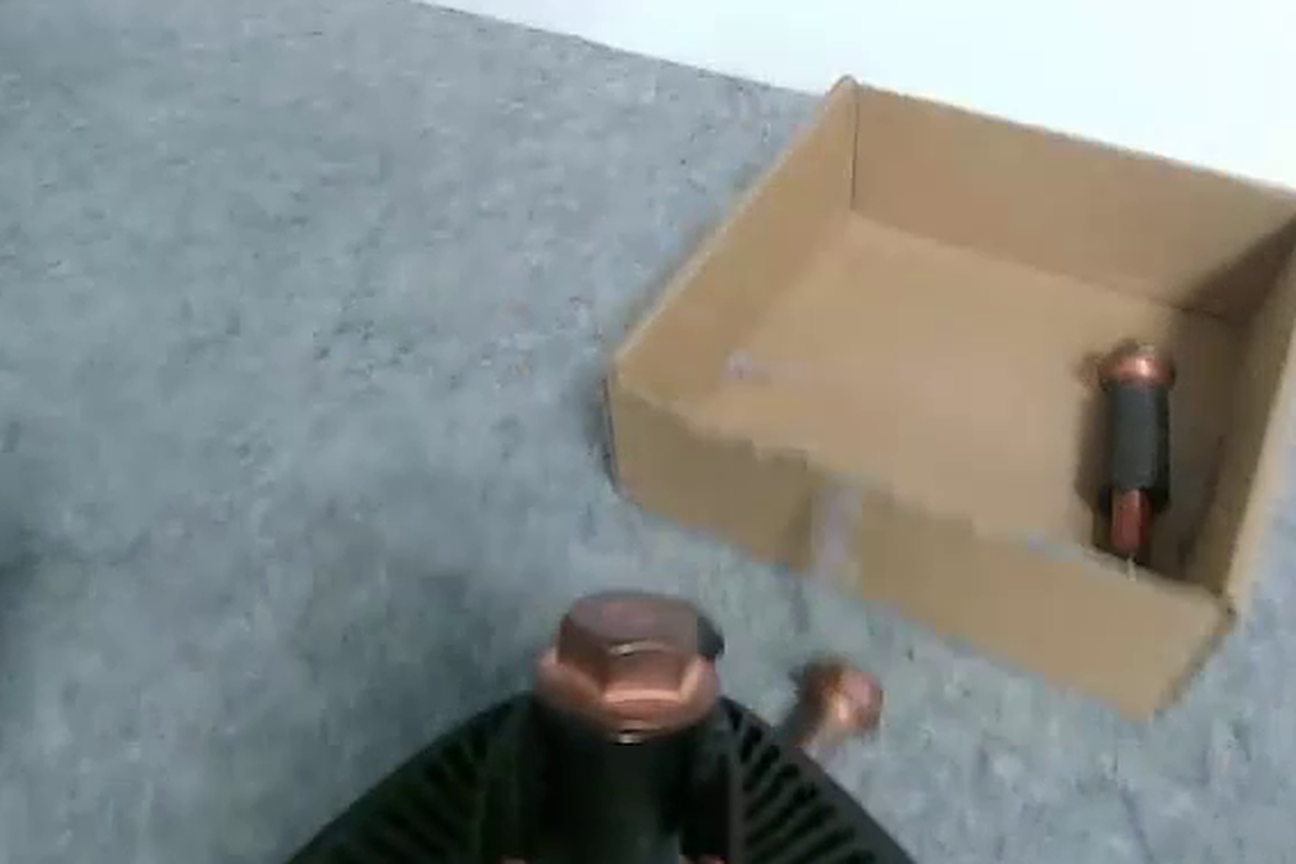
Determine whether the cardboard box @ column 917, row 552 must move left or right to become horizontally centred in the image.
A: left B: right
=> A
Is the cardboard box @ column 917, row 552 less than 0.22 meters wide from edge to edge?
A: No B: Yes
=> B
